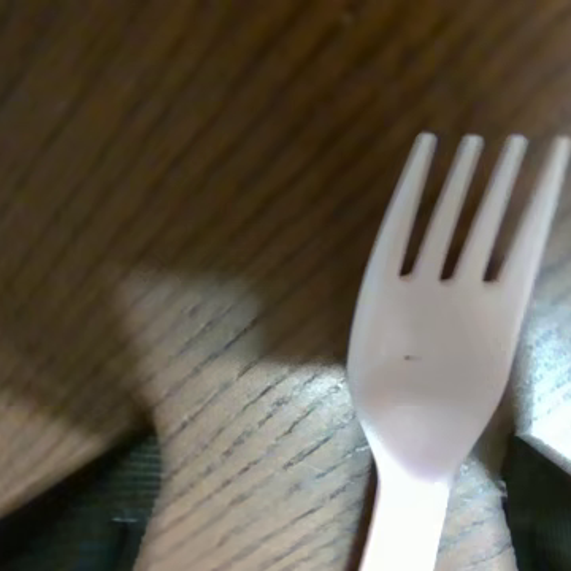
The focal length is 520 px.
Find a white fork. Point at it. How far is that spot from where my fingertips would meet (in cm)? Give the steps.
Where the fingertips would meet: at (327, 472), depth ~ 9.5 cm
White fork: at (436, 325), depth ~ 8.1 cm
Forward = object depth - fingertip depth = 8.1 - 9.5 = -1.4 cm
Right of the fingertips ~ 1.7 cm
Down from the fingertips ~ -2.8 cm
Total distance = sqrt(forward**2 + right**2 + down**2) = sqrt((-1.4)**2 + 1.7**2 + (-2.8)**2) = 3.6 cm
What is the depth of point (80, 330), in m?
0.085
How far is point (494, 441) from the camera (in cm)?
9.4
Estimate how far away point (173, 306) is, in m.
0.082
